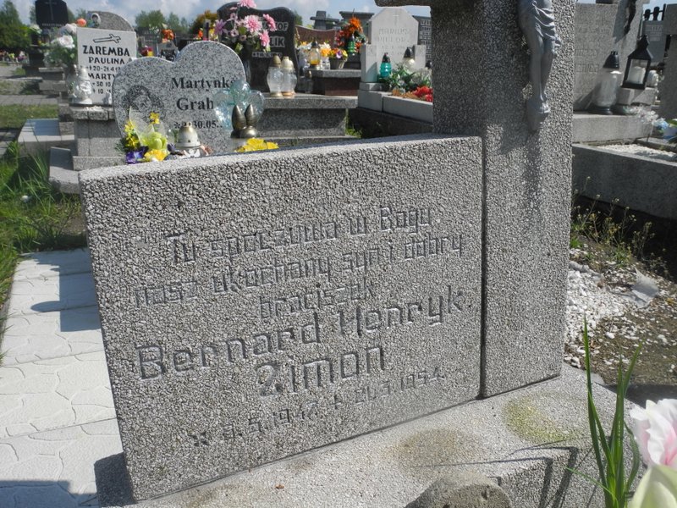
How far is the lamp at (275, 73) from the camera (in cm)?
478.4
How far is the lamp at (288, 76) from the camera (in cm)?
486.7
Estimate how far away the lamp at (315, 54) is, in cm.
580.0
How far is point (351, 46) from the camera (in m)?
7.147
